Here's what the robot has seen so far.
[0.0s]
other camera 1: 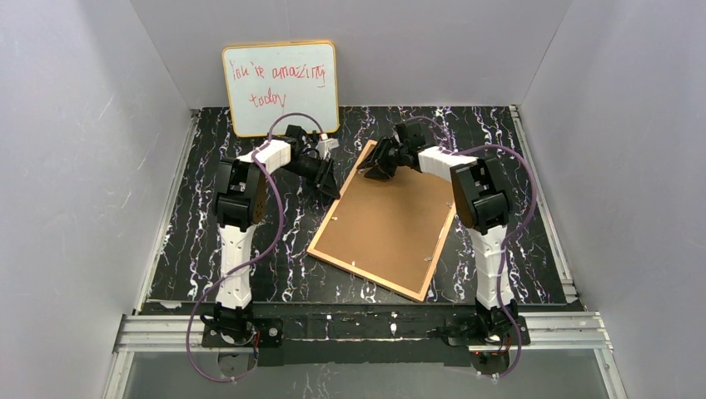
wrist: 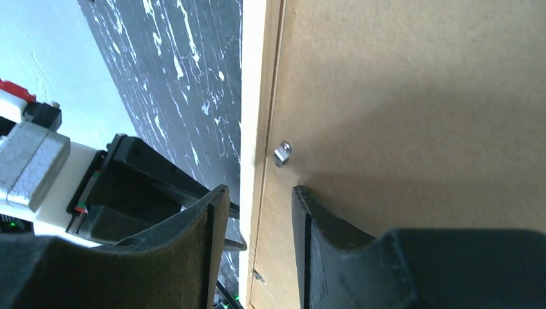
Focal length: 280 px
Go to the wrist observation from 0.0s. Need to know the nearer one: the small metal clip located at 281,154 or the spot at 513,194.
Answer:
The spot at 513,194.
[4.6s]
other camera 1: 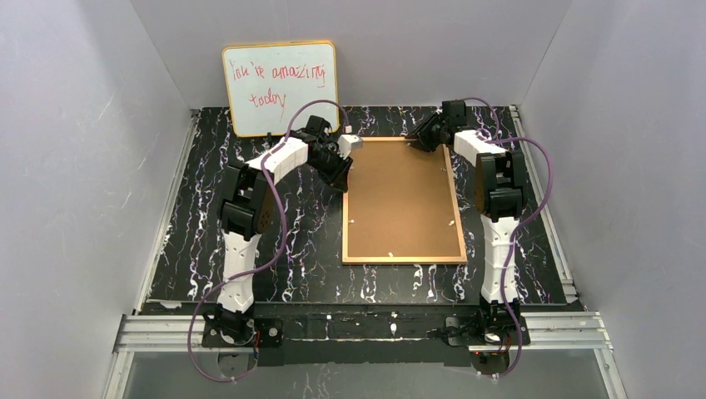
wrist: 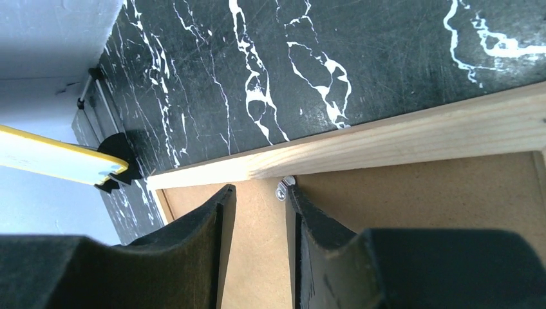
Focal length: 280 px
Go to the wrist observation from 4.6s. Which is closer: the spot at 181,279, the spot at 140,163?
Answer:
The spot at 181,279.
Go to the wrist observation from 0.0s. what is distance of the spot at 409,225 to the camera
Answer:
Around 4.0 inches.
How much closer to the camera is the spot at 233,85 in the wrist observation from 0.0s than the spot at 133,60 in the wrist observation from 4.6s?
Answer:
4.0 inches.
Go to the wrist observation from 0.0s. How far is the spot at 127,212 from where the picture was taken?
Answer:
Around 8.4 inches.
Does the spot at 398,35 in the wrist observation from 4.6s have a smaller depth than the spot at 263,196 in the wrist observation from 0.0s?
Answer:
Yes.
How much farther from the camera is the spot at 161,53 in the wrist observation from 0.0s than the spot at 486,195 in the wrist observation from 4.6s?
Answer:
7.1 inches.
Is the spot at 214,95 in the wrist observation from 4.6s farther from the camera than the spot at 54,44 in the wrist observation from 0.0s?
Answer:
No.
